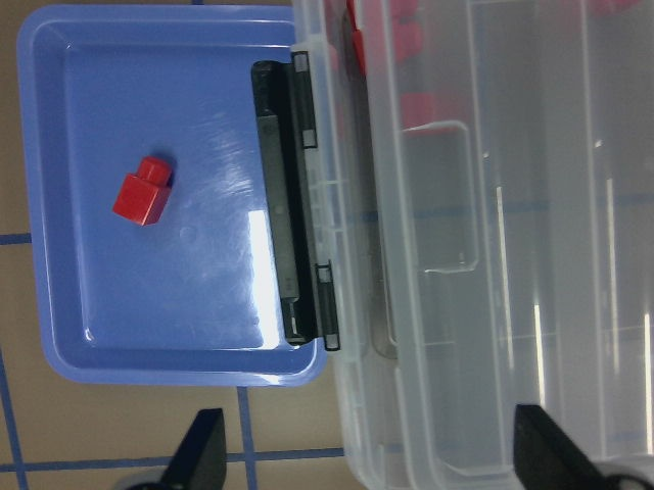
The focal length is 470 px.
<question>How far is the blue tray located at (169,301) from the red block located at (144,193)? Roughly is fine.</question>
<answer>approx. 11 centimeters</answer>
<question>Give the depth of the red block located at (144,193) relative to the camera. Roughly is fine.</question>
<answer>approx. 41 centimeters</answer>
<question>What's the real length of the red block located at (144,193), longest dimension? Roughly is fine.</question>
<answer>approx. 6 centimeters</answer>
